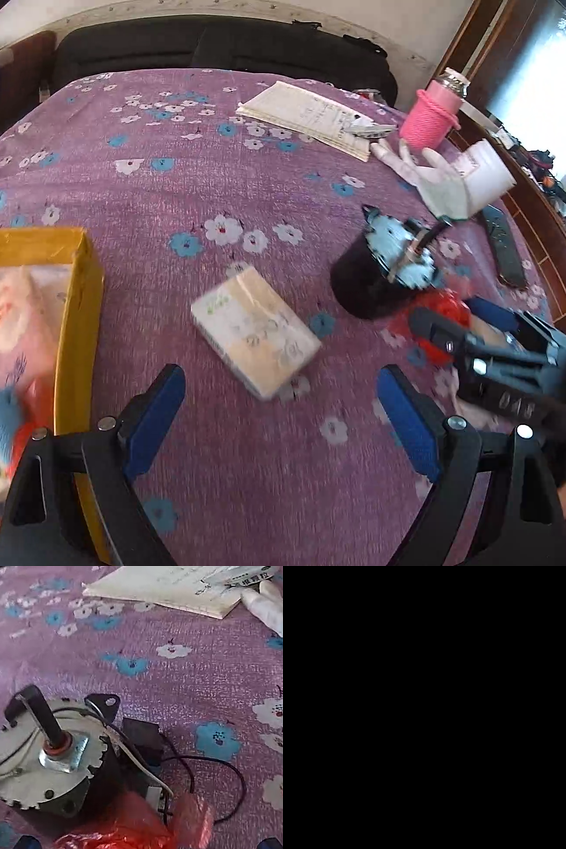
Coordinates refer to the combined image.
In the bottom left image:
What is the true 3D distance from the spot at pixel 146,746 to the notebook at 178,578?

Roughly 26.0 centimetres

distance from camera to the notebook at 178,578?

Roughly 34.6 centimetres

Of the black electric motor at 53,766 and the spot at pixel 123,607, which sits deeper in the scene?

The spot at pixel 123,607

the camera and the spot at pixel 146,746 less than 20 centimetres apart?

Yes

